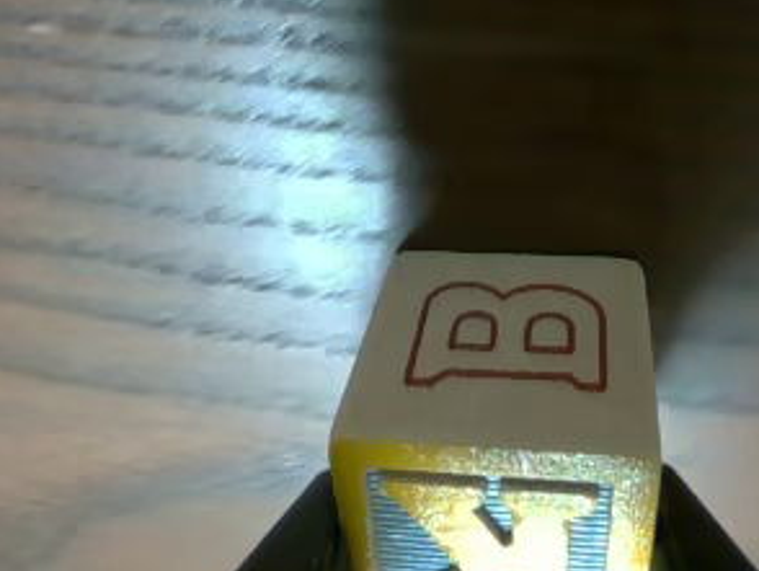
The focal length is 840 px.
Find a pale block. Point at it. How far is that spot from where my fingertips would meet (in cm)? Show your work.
Where the fingertips would meet: pixel (481, 542), depth ≈ 9.5 cm
Pale block: pixel (494, 440), depth ≈ 7.8 cm
Forward = object depth − fingertip depth = 7.8 − 9.5 = -1.7 cm
Right of the fingertips ≈ 0.1 cm
Down from the fingertips ≈ -1.6 cm
Total distance = √(forward² + right² + down²) = √((-1.7)² + 0.1² + (-1.6)²) = 2.3 cm
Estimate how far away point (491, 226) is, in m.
0.097
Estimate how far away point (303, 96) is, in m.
0.091
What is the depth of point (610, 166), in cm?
9.2
